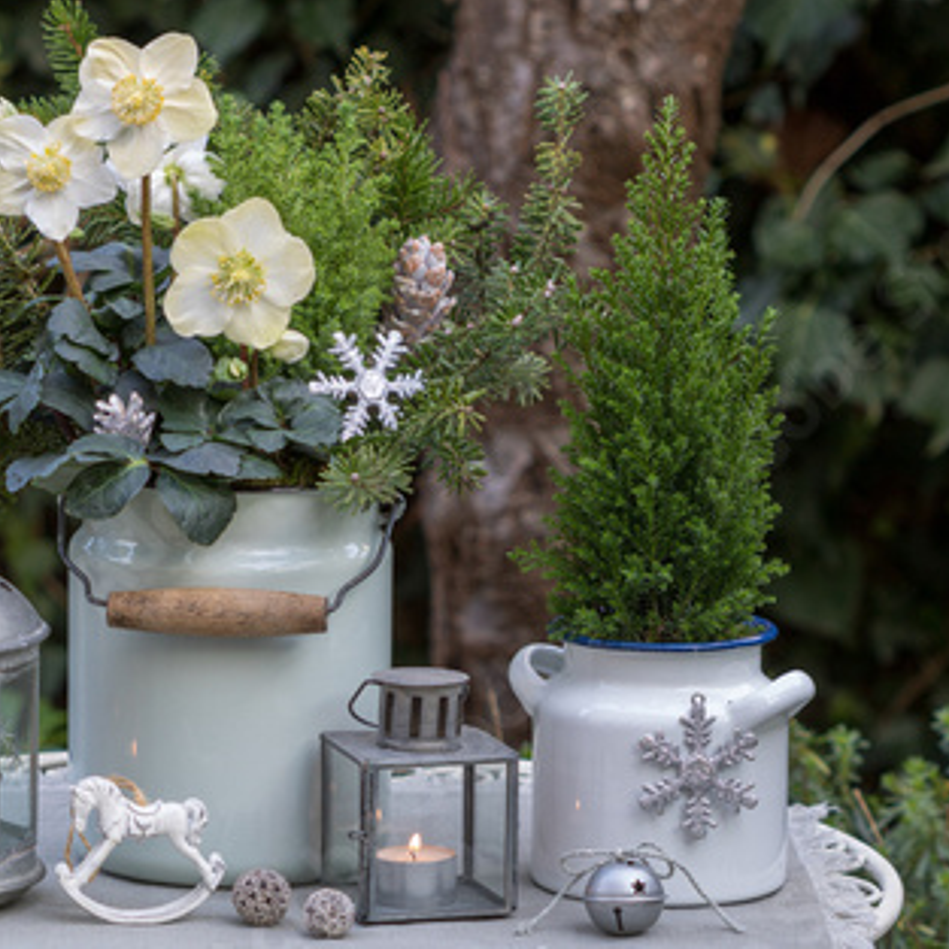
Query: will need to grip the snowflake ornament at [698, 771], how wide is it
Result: 0.05 m
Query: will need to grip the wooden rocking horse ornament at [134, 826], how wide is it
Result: 0.08 m
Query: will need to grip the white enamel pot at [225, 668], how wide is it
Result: 0.14 m
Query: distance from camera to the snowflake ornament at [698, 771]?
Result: 1.33 m
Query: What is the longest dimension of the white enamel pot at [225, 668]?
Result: 0.20 m
